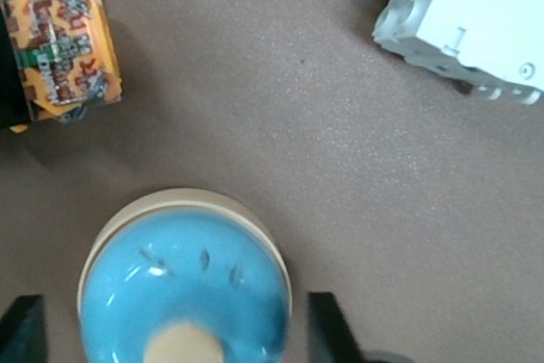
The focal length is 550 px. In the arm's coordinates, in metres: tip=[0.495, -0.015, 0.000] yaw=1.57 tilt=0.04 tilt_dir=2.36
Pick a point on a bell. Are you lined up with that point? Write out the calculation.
Bell: pixel (183, 324)
Where the gripper would land: (175, 311)
Gap right in the image ≈ 0.003 m
Gap up in the image ≈ 0.011 m (as if seen from straight overhead; perspective puts the point's pixel below the landing spot)
Image right, in the arm's axes = (cos(yaw), sin(yaw)) = (cos(1.57), sin(1.57)) = (0.001, 1.000)
Image up, in the arm's axes = (-sin(yaw), cos(yaw)) = (-1.000, 0.001)
Move = gap right × image right + gap up × image up = 0.003 × (0.001, 1.000) + 0.011 × (-1.000, 0.001) = (-0.011, 0.003) m
Goal = tip + move = (0.495, -0.015) + (-0.011, 0.003) = (0.484, -0.012) m
Length of the move = √((-0.011)² + 0.003²) = 0.011 m
Lined up (within 0.02 m)? 0.011 < 0.02, so yes
